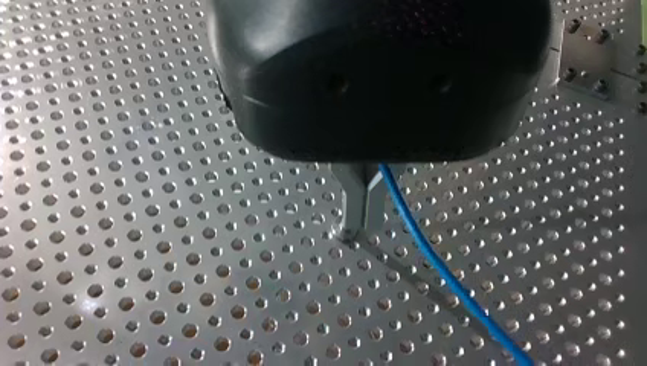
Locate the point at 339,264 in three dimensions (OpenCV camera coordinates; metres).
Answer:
(0.007, 0.044, 0.301)

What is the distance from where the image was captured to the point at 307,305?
28.4 centimetres

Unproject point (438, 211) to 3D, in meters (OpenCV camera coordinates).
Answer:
(0.079, 0.010, 0.334)

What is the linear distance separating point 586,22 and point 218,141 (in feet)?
1.338

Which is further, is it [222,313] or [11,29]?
[11,29]

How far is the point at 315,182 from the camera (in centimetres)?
33.3

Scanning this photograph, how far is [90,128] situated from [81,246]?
9.2cm

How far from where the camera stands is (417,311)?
292mm

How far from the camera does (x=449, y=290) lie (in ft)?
0.990

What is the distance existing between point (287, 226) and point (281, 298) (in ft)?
0.162

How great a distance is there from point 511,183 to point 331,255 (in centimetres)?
15.6

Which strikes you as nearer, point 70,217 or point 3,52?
point 70,217

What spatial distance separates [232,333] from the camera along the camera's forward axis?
269mm

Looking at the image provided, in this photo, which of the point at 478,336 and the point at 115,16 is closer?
the point at 478,336

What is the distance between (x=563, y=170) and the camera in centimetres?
37.2

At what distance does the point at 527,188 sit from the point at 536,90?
0.376 ft

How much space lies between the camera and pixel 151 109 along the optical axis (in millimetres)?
347

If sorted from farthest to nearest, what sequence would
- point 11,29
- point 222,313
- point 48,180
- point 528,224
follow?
point 11,29, point 528,224, point 48,180, point 222,313

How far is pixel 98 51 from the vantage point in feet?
1.213

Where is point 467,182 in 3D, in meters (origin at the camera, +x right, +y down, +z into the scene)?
(0.105, -0.012, 0.352)

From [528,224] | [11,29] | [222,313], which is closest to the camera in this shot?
[222,313]

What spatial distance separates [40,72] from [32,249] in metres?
0.150

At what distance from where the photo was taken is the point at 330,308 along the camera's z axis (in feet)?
0.932
